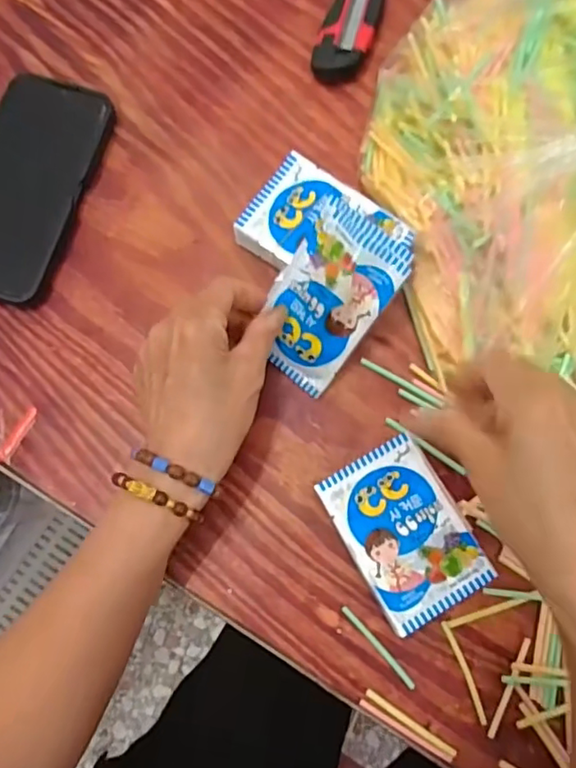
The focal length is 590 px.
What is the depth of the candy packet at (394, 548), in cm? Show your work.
Opposite edges: (358, 458), (450, 609)
Actual size ≈ 11.1 cm
Size in pixels = √((450 − 358)² + (609 − 458)²) = 177 px
Distance = focal length × actual size ÷ size in pixels = 590 × 11.1 ÷ 177 = 37.0 cm
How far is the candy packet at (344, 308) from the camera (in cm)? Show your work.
Opposite edges: (407, 229), (310, 395)
Actual size ≈ 12.2 cm
Size in pixels = √((407 − 310)² + (395 − 229)²) = 192 px
Distance = focal length × actual size ÷ size in pixels = 590 × 12.2 ÷ 192 = 37.5 cm
